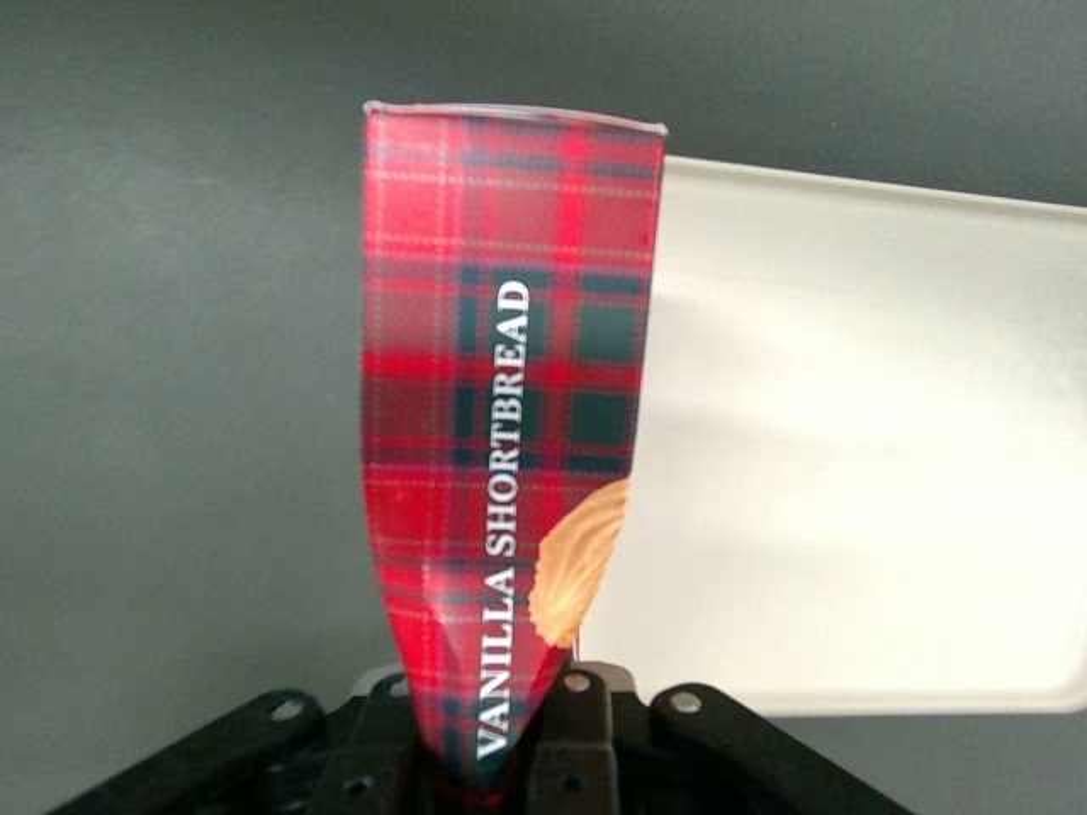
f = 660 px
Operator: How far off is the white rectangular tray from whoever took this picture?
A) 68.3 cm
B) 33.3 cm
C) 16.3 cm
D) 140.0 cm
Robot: B
